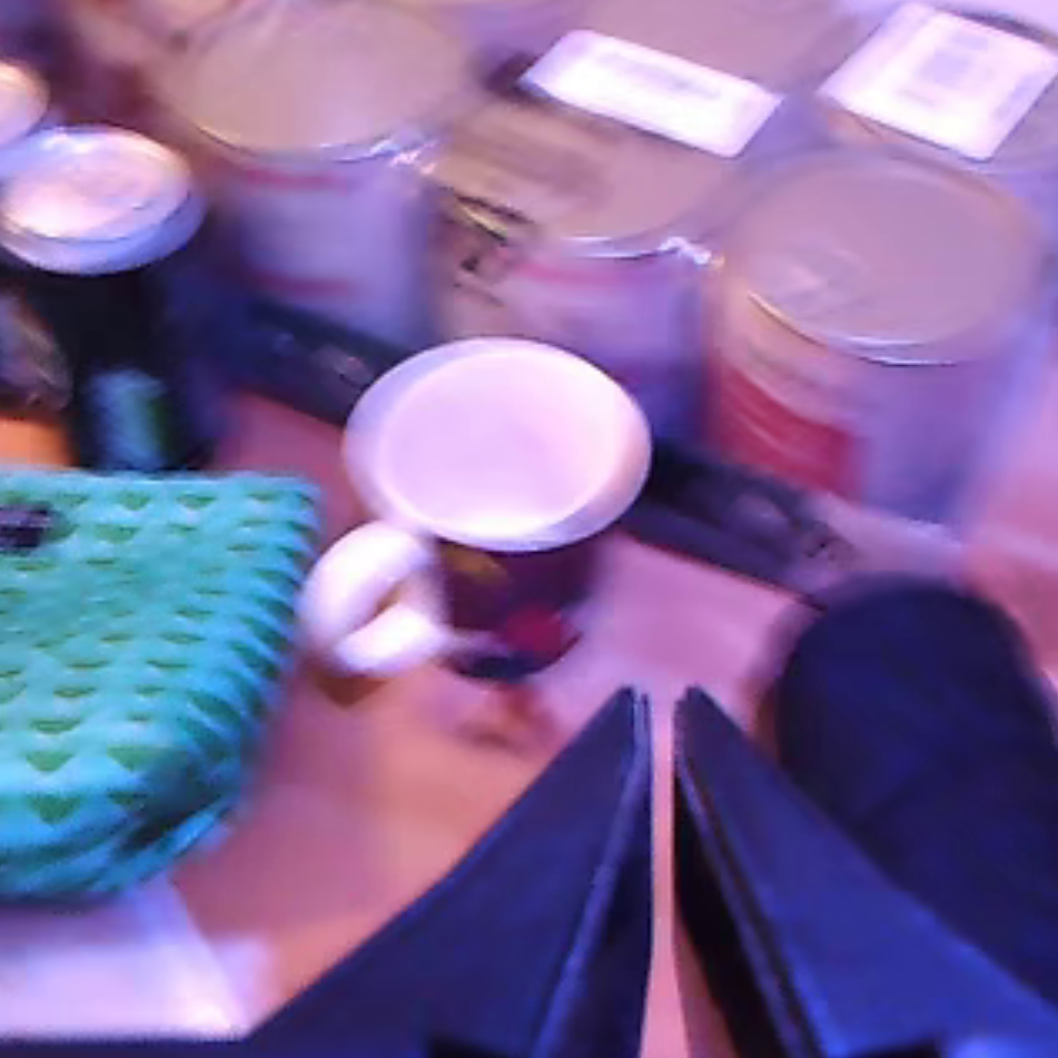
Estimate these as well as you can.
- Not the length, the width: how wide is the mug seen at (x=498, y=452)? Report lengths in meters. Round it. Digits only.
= 0.07
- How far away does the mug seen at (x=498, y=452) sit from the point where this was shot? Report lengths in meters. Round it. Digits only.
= 0.45
